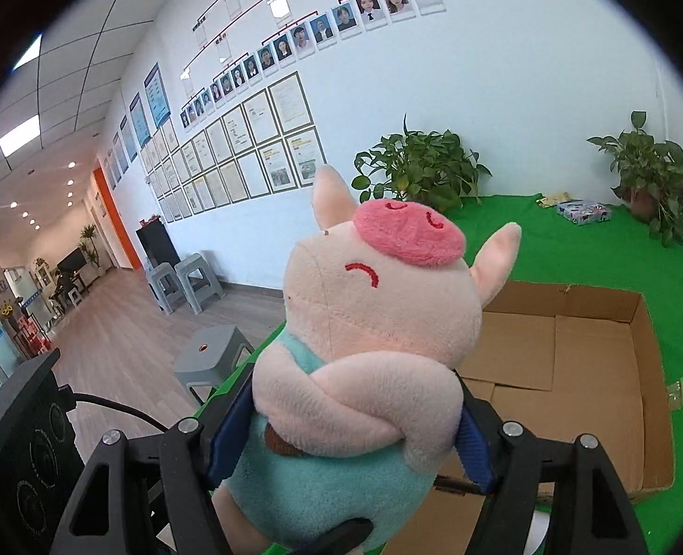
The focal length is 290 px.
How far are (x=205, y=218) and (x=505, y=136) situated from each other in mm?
2276

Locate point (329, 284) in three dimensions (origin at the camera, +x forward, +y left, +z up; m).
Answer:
(0.096, 0.004, -0.002)

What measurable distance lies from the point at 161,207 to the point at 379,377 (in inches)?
130.94

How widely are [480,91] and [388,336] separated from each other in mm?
1177

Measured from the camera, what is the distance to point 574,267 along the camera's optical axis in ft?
1.719

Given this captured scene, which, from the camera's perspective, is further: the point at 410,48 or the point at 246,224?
the point at 246,224

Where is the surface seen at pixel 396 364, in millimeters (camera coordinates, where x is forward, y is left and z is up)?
(80, -16, -25)

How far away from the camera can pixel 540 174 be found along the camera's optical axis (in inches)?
34.80

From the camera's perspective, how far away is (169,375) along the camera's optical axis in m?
1.713

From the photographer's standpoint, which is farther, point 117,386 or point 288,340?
point 117,386

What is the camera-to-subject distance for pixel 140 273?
423.9 centimetres

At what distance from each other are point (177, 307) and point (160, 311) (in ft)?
1.033

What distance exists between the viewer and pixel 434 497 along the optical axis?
22.6 cm

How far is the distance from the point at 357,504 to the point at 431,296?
78 mm

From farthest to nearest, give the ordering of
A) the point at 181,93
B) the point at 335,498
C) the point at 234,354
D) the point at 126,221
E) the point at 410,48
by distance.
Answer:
the point at 126,221, the point at 181,93, the point at 234,354, the point at 410,48, the point at 335,498

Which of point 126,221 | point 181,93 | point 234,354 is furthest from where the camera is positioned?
point 126,221

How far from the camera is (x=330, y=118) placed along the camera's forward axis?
4.088 feet

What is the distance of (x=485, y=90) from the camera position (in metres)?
0.826

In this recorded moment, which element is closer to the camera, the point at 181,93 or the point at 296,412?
the point at 296,412

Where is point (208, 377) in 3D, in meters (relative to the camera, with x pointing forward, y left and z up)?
(1.074, 0.570, -0.420)

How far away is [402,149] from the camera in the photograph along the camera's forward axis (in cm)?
102.4

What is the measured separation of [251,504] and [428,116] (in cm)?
126.7

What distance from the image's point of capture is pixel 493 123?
88.9cm
